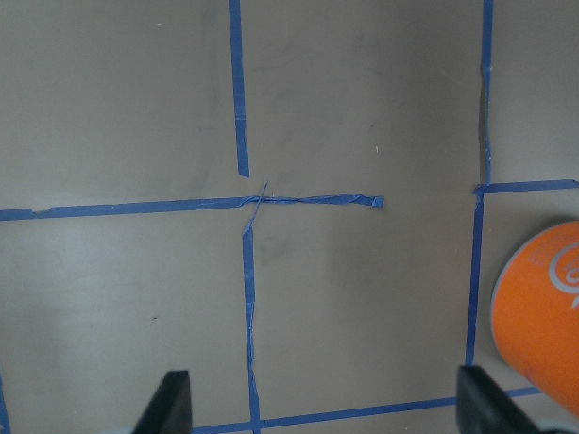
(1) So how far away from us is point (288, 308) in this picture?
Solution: 43.9 cm
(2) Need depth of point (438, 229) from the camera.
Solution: 44.6 cm
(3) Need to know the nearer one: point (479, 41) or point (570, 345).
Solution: point (570, 345)
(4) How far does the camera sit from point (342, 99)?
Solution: 40.9 cm
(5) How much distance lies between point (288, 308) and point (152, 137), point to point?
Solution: 20.8 cm
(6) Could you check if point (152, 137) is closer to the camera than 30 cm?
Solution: no
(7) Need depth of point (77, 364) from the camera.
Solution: 42.0 cm
